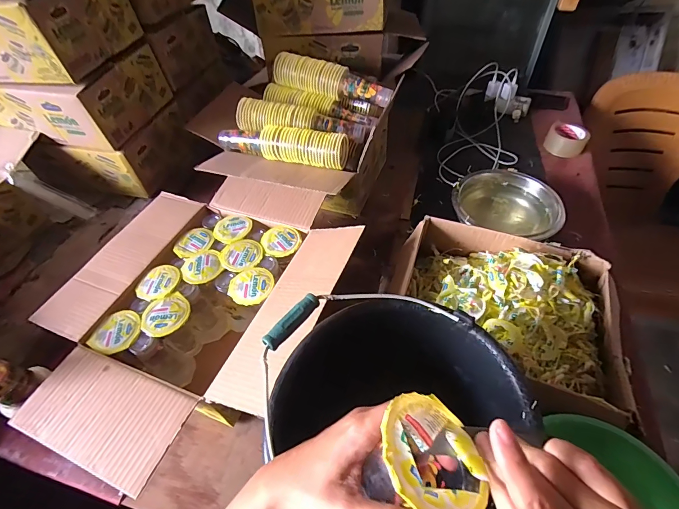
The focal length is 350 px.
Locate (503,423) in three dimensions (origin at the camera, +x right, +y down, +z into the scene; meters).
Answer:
(0.083, 0.085, 0.178)

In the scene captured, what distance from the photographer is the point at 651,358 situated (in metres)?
1.28

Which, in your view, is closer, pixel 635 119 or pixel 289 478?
pixel 289 478

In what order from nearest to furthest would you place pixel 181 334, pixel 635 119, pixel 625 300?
pixel 181 334, pixel 635 119, pixel 625 300

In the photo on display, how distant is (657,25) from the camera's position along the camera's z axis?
141.4cm

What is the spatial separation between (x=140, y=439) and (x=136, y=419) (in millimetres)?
27

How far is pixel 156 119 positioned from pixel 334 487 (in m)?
0.94

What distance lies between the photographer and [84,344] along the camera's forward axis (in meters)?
0.54

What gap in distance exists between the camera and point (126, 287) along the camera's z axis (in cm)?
62.2

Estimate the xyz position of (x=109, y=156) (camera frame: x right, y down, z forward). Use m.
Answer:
(-0.531, -0.226, 0.817)

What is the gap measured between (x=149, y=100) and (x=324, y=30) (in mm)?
482

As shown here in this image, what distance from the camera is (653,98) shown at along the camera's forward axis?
121.5 centimetres

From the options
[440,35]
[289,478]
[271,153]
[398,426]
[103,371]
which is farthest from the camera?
[440,35]

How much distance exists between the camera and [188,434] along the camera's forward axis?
1.865ft

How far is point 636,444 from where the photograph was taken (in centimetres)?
44.0

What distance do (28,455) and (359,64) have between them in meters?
1.12

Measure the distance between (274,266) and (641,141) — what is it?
1446 millimetres

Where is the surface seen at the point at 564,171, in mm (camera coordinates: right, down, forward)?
(591, -218, 931)

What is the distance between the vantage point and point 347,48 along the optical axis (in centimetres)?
98.3

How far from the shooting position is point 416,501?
190 millimetres

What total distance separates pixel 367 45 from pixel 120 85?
2.061ft

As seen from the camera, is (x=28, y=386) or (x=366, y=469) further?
(x=28, y=386)

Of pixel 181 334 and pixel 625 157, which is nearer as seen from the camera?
pixel 181 334
